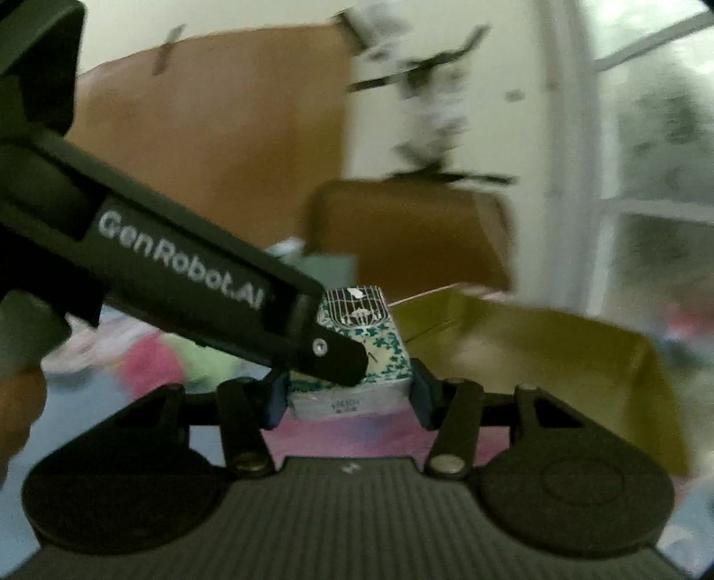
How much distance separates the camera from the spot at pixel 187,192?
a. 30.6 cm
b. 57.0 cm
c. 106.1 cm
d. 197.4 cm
b
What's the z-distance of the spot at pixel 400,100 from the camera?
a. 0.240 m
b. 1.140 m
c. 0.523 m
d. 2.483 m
c
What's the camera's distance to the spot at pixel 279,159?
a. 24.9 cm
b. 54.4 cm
b
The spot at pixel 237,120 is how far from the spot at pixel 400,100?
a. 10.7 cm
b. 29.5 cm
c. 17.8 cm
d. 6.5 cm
b
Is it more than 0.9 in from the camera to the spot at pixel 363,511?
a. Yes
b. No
a
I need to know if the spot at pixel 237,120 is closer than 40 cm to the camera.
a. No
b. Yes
a
